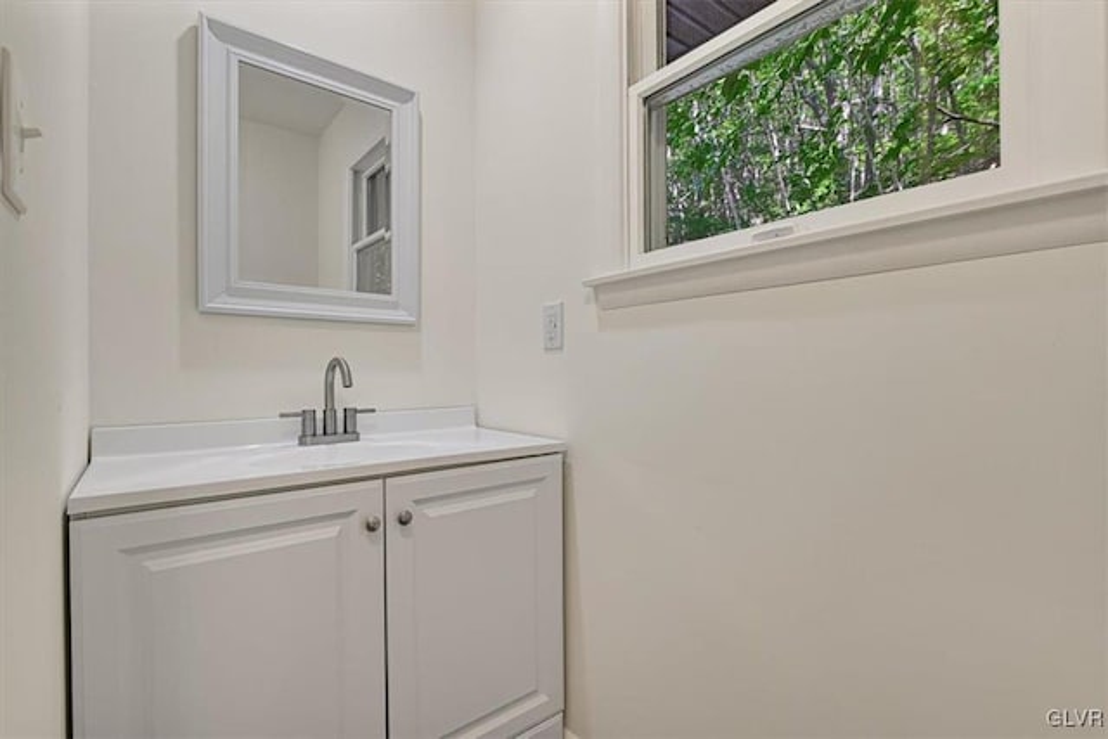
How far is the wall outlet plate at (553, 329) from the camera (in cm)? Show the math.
Endpoints: (553, 302), (553, 351)
True size ≈ 13.5 cm
Size in the image = 351 - 302 = 49 px
Focal length ≈ 530 px
Depth = focal length · true size / size in the image = 530 · 13.5 / 49 = 146.0 cm
